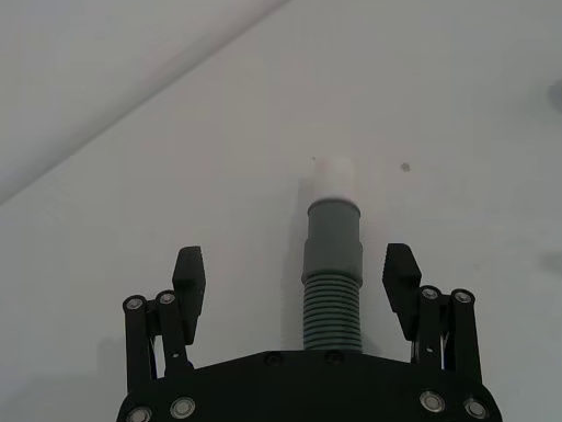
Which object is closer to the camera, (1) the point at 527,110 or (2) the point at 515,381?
(2) the point at 515,381

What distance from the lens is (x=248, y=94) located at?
24.7cm

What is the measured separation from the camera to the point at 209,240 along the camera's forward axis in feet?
0.644

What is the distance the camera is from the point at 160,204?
207 millimetres

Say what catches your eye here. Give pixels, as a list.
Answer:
- cuff (331, 232)

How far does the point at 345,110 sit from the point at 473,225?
0.299 feet

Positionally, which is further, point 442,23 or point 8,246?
point 442,23

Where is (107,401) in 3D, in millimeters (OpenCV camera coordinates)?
(-65, 71, 160)

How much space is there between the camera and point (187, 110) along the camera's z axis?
9.53 inches

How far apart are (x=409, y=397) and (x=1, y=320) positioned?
16.6 cm

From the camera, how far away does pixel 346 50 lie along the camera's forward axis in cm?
26.5

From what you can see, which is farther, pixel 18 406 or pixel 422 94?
pixel 422 94

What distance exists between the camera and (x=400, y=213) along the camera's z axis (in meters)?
0.201

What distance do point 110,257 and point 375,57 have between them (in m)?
0.189

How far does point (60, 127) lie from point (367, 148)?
17.4 cm

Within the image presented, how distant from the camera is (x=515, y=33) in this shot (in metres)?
0.270

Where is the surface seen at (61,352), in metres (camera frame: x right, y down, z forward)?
(-0.087, 0.056, 0.170)

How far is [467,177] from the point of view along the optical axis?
8.30 inches
